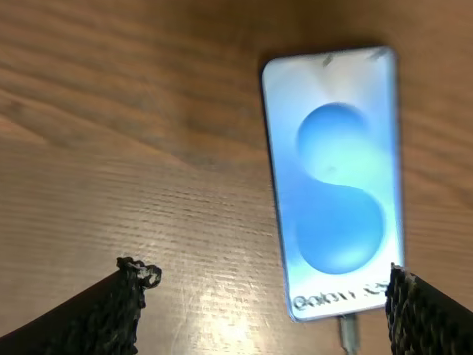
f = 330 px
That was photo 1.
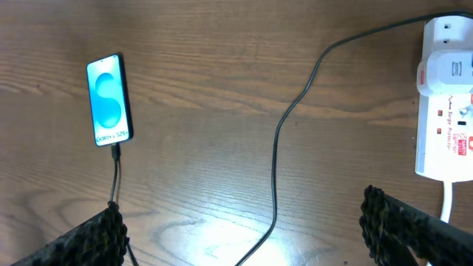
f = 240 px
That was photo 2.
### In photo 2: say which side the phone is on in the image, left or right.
left

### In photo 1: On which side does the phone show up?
right

